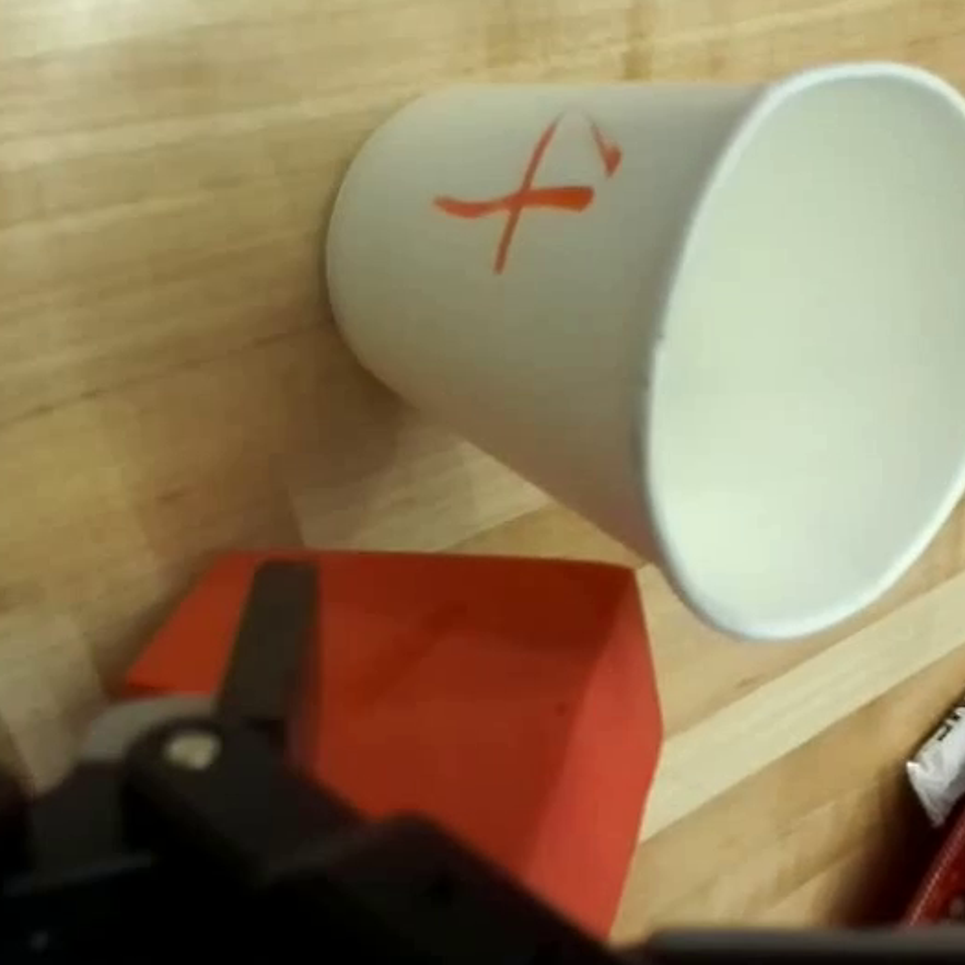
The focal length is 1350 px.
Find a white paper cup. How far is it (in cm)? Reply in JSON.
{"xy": [678, 279], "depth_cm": 15.5}
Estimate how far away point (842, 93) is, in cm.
16.7
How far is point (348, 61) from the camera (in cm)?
22.1
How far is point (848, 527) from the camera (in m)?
0.205
